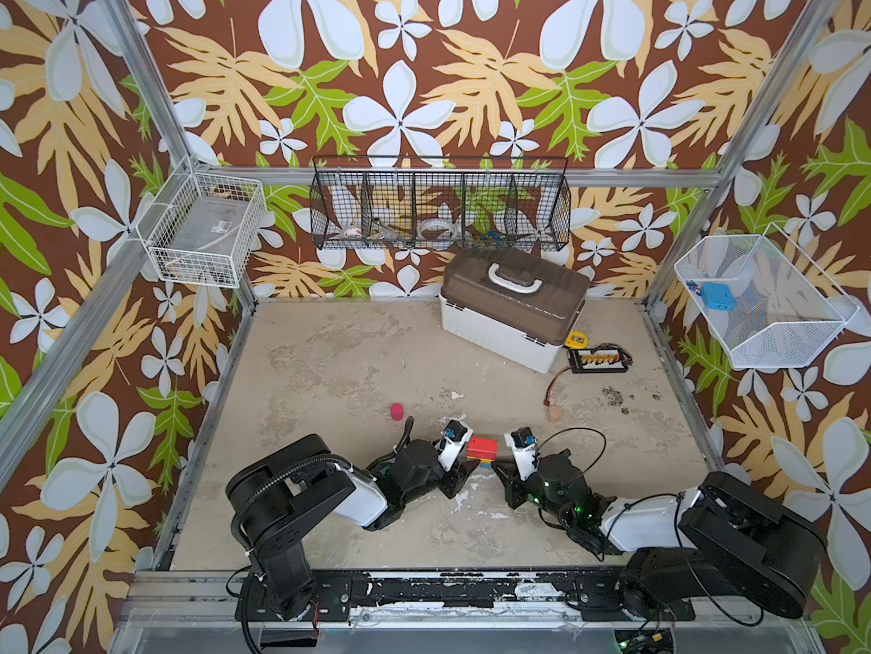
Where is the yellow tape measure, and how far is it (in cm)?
(577, 339), 111.2 cm
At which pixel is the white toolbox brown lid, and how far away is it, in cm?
(517, 306), 96.4 cm
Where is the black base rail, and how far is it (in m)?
(596, 595), 0.755 m
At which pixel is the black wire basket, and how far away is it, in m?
(365, 202), 0.980 m
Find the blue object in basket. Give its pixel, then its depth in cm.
(718, 296), 87.2 cm
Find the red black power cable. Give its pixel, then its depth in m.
(546, 402), 1.009 m
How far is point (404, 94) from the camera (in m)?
0.83
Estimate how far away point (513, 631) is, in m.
0.74
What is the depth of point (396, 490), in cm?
70.8
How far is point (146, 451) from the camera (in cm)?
81.3
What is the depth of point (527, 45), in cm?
76.3
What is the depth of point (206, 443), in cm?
99.1
